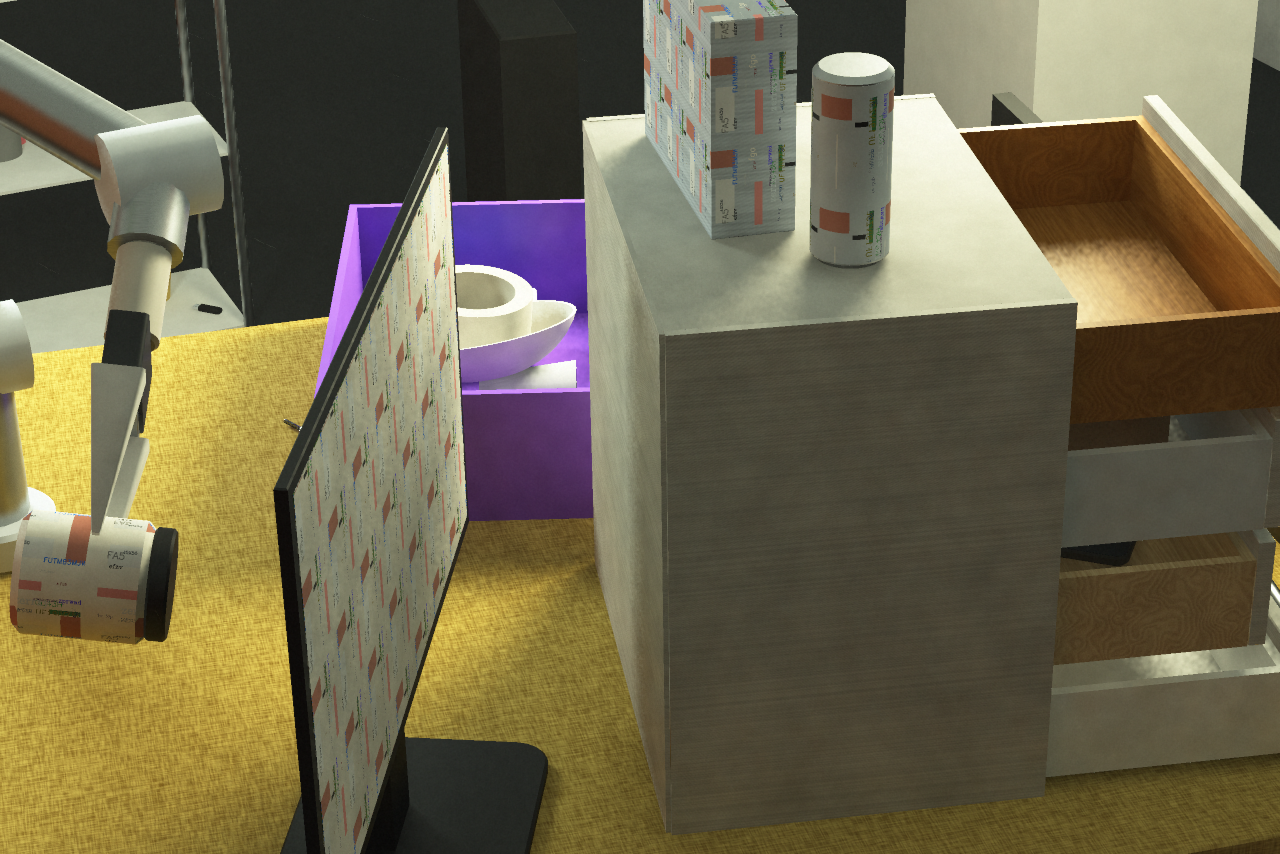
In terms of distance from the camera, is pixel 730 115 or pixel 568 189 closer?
pixel 730 115

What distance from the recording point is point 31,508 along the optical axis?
220.3cm

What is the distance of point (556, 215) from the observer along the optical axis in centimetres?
253.9

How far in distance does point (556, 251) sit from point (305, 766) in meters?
1.113

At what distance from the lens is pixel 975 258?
5.799ft

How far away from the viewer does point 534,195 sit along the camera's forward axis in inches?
174.99

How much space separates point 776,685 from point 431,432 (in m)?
0.297

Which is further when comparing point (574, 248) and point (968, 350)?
point (574, 248)

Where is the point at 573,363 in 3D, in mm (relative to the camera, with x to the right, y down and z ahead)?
(-58, -56, 2334)

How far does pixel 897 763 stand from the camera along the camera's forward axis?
185.4 centimetres

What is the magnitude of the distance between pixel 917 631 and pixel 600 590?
1.320 feet

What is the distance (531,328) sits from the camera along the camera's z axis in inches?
94.52

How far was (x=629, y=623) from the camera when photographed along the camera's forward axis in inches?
77.55

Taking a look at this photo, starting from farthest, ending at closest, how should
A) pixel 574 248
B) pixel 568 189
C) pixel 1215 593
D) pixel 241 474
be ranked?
1. pixel 568 189
2. pixel 574 248
3. pixel 241 474
4. pixel 1215 593

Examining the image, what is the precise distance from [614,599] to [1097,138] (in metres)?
0.514

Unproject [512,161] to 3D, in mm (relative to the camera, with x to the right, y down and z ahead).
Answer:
(-211, -439, 4406)

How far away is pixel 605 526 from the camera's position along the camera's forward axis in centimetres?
207.6
